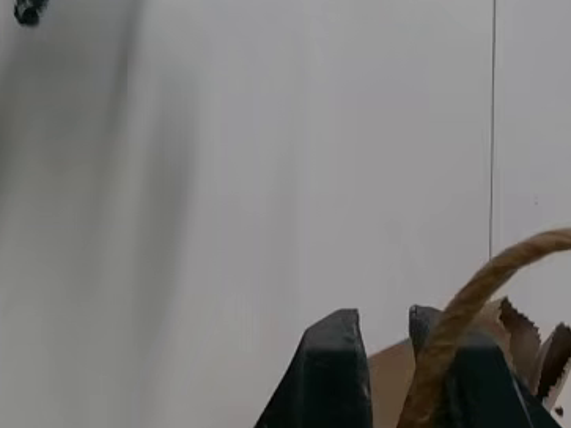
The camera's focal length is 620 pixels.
**Question:** Compute the depth of pixel (494, 370) in camera coordinates.
**Answer:** Somewhere near 6.9 cm.

**Question:** Order pixel (497, 362) and pixel (156, 345) by distance to the camera: which is closest?
**Answer:** Going with pixel (497, 362).

**Question:** how far is pixel (291, 287) from pixel (497, 362) in real life
**Answer:** Just about 21.0 cm.

**Question:** From the camera, how far is pixel (291, 287)?
**Answer:** Around 27.8 cm.

**Question:** Can you tell how far pixel (427, 406) is from the camera?
**Answer:** That's 7.0 cm.

